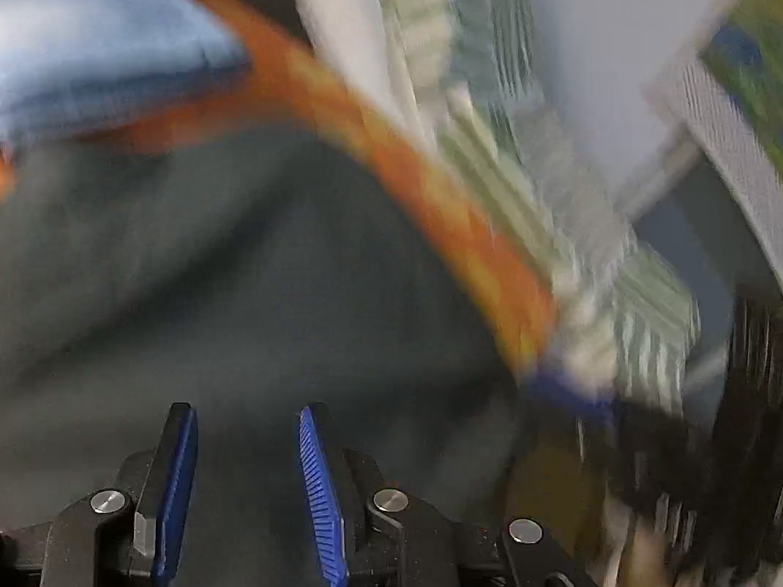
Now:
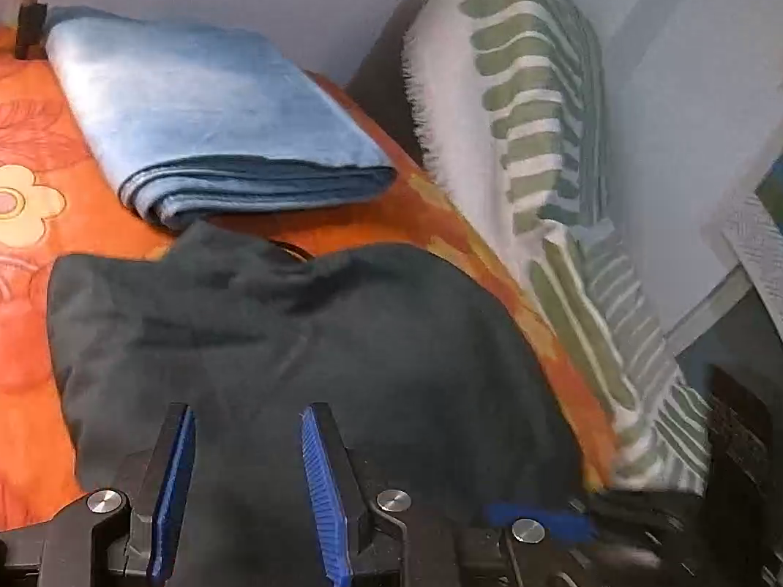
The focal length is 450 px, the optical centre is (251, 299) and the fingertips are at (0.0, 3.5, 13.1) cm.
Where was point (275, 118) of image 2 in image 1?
[126, 37]
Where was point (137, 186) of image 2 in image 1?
out of view
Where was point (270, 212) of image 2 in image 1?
[117, 127]
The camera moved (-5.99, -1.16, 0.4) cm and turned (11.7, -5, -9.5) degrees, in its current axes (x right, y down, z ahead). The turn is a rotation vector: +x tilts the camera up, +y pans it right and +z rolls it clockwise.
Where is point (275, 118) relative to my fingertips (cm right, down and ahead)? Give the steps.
Match in image 1: (126, 37)
Lens distortion: too large to triangulate
Depth by eye: about 32.6 cm
Right of the camera: about 1.8 cm
Down from the camera: about -13.9 cm
Offset = (right, down, depth) - fingertips = (1.8, -13.9, 32.6) - (0.0, 3.5, 13.1) = (1.8, -17.4, 19.5) cm
Would closing now pinch that exact spot? no
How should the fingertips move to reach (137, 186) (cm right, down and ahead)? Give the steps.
Match in image 1: out of view, so can't triangulate
Depth by eye: about 23.6 cm
Right of the camera: about -6.2 cm
Down from the camera: about -6.2 cm
Offset = (right, down, depth) - fingertips = (-6.2, -6.2, 23.6) - (0.0, 3.5, 13.1) = (-6.2, -9.7, 10.5) cm
Would closing now pinch that exact spot? no
